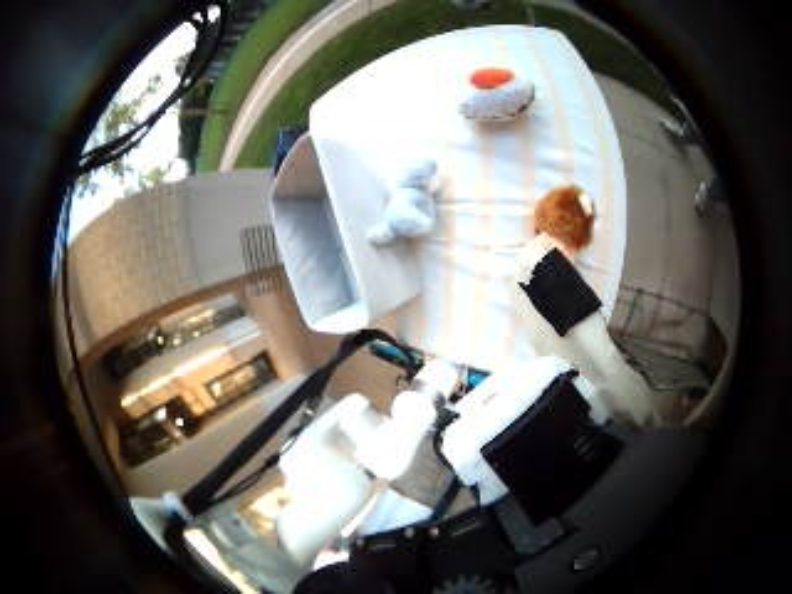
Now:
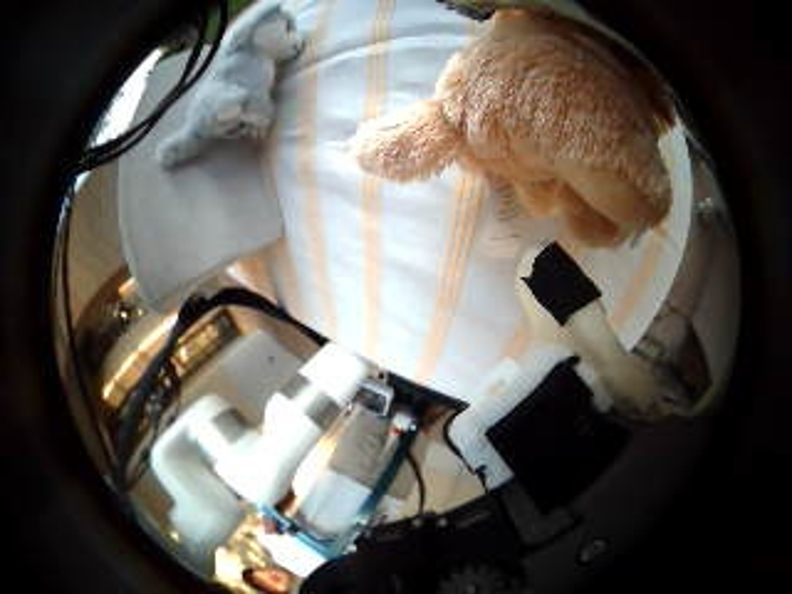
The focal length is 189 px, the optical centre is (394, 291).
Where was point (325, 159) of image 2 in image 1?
[461, 257]
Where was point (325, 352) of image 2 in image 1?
[433, 363]
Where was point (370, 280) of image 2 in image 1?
[479, 313]
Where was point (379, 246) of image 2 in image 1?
[486, 297]
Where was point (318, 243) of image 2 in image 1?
[449, 296]
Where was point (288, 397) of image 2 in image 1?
[412, 393]
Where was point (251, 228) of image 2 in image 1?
[413, 286]
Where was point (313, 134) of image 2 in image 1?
[453, 244]
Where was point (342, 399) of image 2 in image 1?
[445, 396]
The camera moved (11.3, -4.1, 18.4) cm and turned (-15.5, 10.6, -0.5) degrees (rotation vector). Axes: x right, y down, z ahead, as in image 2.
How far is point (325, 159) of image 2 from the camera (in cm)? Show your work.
Match in image 1: (461, 257)
Lens distortion: too large to triangulate
Depth ≈ 12.3 cm
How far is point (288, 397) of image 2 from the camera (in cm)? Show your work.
Match in image 1: (412, 393)
Lens distortion: too large to triangulate
Depth ≈ 21.9 cm
